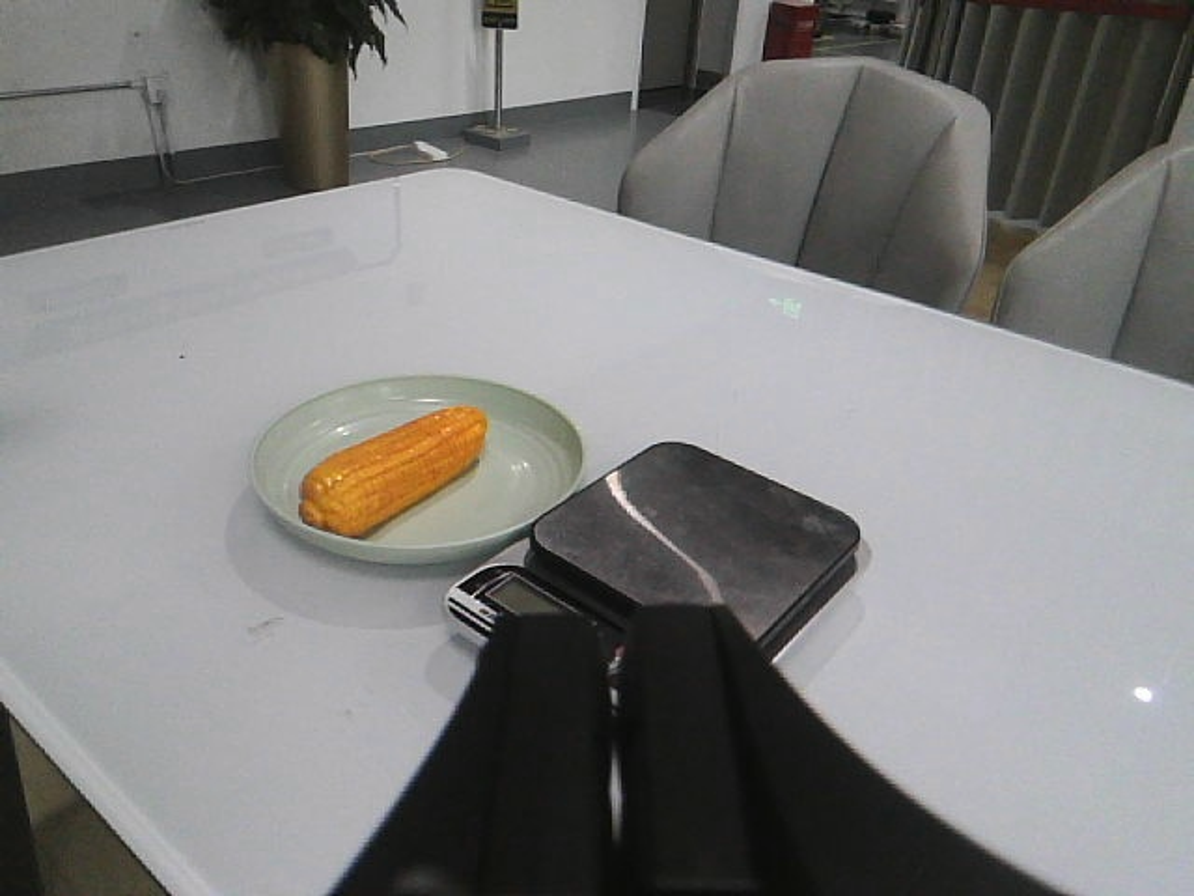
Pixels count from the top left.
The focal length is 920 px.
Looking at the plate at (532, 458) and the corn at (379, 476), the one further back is the plate.
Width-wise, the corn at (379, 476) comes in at 4 cm.
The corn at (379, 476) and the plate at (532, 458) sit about 12 cm from each other.
